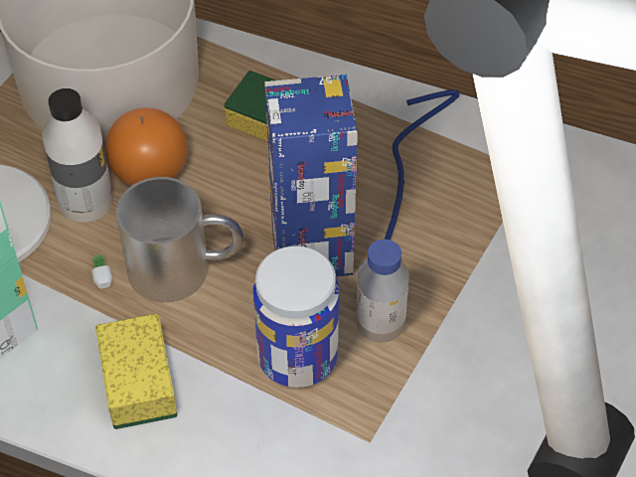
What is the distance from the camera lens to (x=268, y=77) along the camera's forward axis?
1.524m

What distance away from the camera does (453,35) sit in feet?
2.445

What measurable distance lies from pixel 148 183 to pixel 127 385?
7.71 inches

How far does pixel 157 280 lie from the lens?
1.319 metres

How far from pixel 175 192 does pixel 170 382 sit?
0.189m

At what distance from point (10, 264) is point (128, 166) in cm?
19.2

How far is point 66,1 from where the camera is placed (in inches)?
60.75

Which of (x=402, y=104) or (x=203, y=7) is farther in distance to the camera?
(x=203, y=7)

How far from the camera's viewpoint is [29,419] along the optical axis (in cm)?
127.2

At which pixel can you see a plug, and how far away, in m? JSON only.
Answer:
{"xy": [101, 272], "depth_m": 1.353}

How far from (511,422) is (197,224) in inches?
13.25

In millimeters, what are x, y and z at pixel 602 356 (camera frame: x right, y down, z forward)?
(265, 109, 1310)

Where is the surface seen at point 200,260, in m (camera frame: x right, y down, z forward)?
(-0.111, 0.021, 1.330)

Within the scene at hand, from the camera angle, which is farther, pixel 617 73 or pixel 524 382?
pixel 617 73

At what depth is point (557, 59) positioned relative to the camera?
2.575 meters

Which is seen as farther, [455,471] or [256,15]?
[256,15]

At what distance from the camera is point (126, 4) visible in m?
1.564

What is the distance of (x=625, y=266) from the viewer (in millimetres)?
1372
